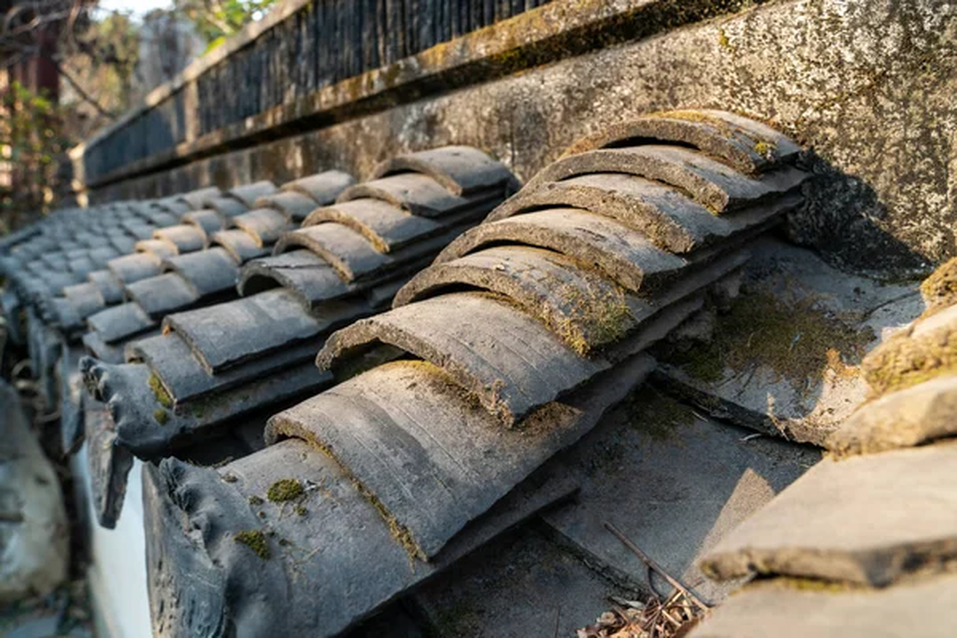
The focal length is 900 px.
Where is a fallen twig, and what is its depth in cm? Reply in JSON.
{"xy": [656, 567], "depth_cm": 70.4}
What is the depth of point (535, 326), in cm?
77.2
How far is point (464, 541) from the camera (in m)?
0.690
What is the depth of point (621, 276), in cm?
78.6
